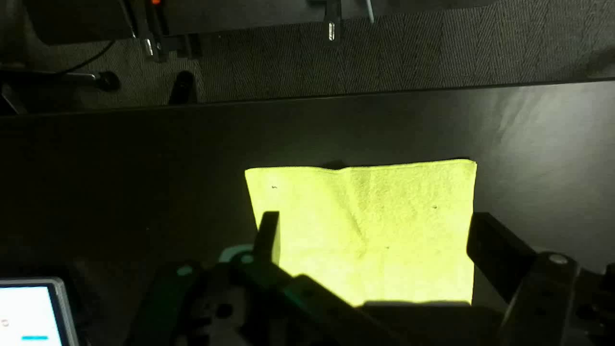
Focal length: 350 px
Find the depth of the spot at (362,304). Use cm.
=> 65.8 cm
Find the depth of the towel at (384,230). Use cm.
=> 58.7 cm
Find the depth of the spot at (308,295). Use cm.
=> 9.0 cm
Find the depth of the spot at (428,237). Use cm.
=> 58.4 cm
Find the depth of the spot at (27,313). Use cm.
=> 68.9 cm
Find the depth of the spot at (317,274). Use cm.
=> 64.4 cm
